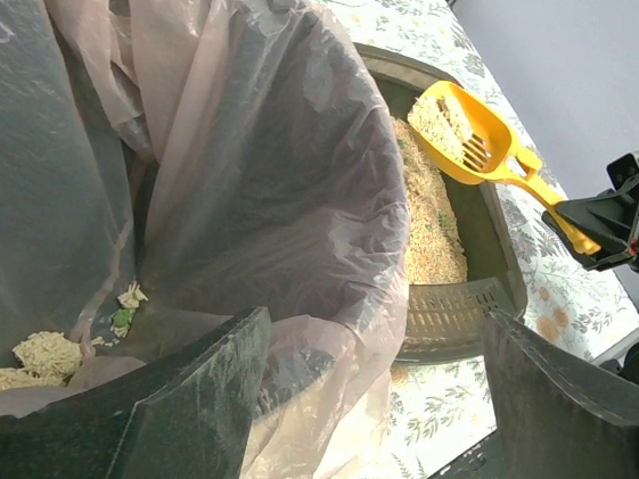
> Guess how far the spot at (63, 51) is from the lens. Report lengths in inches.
10.1 inches
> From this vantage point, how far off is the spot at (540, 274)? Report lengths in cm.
66.3 centimetres
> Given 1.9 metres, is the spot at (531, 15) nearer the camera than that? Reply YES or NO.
YES
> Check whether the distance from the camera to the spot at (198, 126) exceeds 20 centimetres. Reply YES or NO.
YES
